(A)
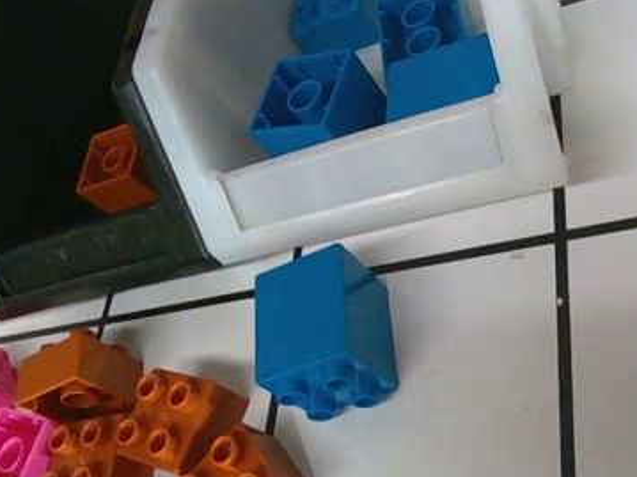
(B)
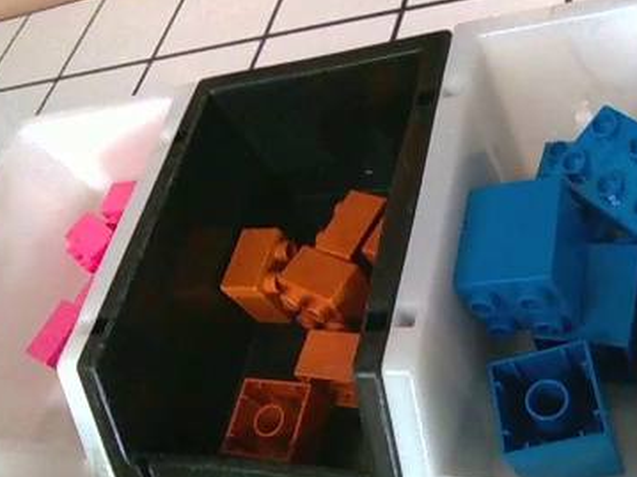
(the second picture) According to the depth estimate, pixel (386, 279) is 21.2 cm from the camera.
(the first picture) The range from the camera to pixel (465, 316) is 21.2 cm.
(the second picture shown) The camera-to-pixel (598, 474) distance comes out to 20.4 cm.
